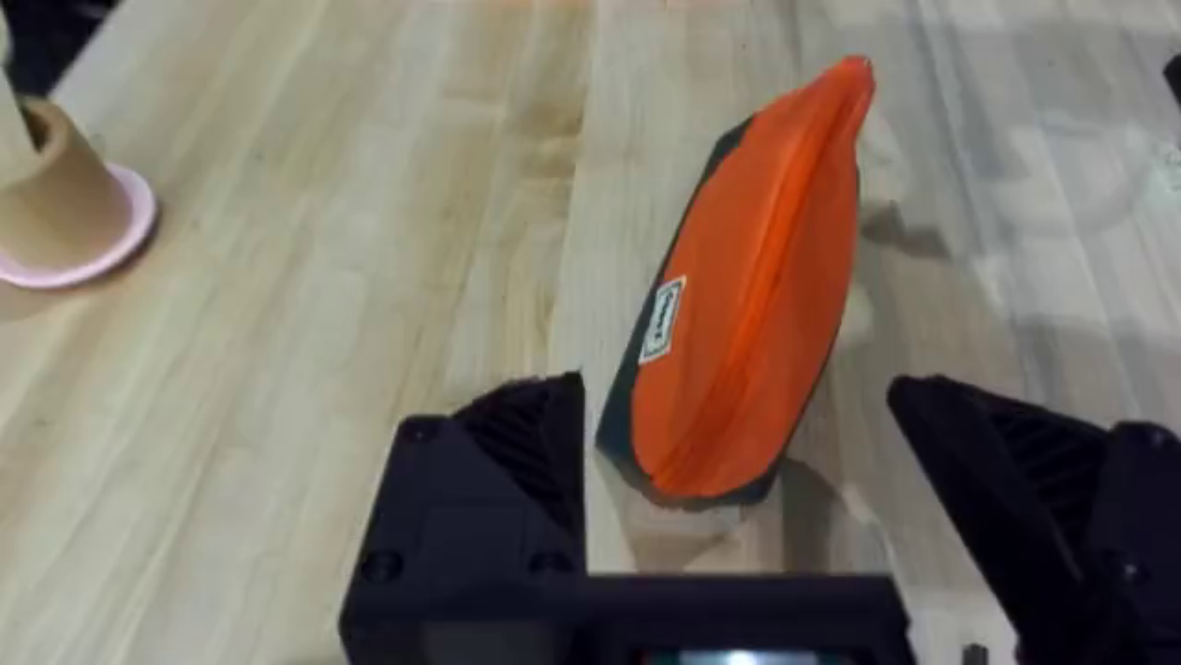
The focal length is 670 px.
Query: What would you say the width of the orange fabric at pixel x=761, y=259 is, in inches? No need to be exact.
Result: 3 in
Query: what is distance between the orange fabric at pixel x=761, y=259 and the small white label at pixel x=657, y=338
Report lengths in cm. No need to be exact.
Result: 6 cm
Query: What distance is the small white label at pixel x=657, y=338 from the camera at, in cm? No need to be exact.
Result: 27 cm
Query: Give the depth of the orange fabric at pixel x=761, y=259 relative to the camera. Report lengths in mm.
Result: 236 mm
